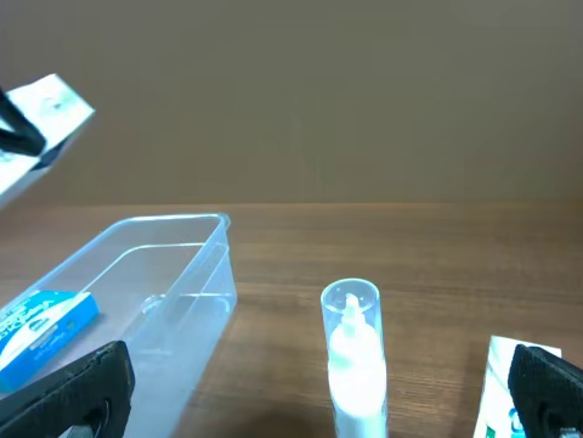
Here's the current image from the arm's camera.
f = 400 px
After a 2 inches push forward along its pointing axis, is the end effector still shy of the bottle near [350, 296]? Reply YES or NO.
YES
Moving forward 20 inches along where it's aimed, does the hand stay short of the container near [153, 269]? Reply YES or NO.
NO
Must the jaws be moved left so they line up with the container near [153, 269]? Reply YES or NO.
YES
